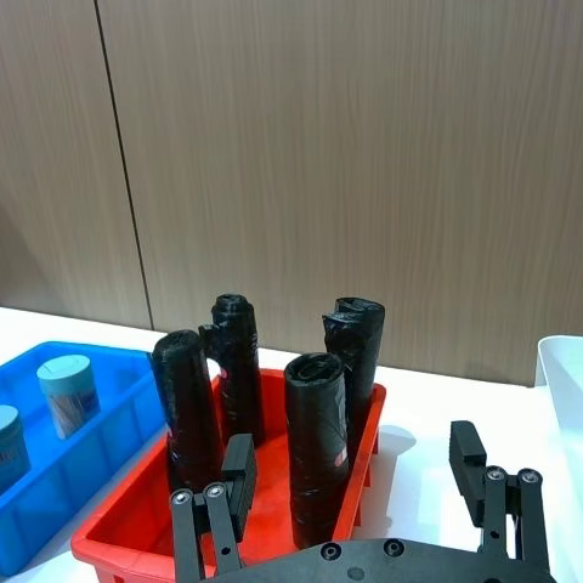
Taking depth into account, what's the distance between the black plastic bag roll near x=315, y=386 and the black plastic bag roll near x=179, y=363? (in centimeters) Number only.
11.3
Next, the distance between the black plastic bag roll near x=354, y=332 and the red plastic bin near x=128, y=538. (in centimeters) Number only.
23.5
